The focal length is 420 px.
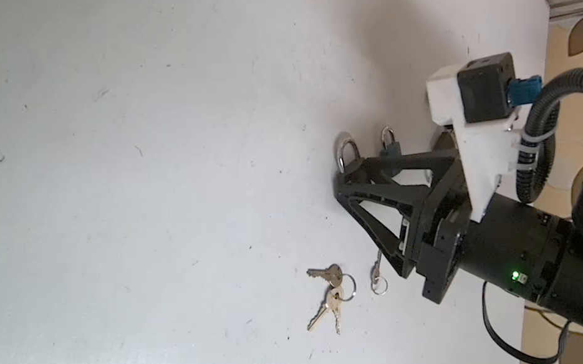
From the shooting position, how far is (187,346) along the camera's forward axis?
0.817 ft

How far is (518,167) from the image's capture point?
0.239m

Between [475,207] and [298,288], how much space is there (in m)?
0.137

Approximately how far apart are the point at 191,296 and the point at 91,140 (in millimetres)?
98

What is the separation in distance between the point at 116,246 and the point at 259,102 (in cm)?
12.1

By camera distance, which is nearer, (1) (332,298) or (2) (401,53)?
(1) (332,298)

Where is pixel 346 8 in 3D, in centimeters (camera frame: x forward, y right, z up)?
(33.6, 4.6, 13.3)

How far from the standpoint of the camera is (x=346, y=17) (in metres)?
0.338

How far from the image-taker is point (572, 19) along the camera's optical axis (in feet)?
2.522

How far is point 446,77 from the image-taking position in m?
0.237

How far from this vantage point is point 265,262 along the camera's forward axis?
28.7 cm

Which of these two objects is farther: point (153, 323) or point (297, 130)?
point (297, 130)

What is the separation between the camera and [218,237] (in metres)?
0.260

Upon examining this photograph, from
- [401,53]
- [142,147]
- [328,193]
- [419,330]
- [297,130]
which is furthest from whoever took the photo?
[419,330]

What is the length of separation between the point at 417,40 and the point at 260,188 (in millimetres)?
243

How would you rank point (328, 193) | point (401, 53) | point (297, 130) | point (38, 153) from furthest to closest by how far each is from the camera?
point (401, 53), point (328, 193), point (297, 130), point (38, 153)

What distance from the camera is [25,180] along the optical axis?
0.192 metres

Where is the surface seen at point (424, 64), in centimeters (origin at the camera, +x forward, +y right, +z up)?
(42.6, 14.0, 11.5)

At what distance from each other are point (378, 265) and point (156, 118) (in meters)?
0.234

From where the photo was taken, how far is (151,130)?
230mm

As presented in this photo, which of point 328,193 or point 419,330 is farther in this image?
point 419,330

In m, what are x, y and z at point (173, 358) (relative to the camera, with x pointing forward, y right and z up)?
(0.243, -0.066, -0.093)

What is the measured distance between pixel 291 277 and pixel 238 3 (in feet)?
0.583
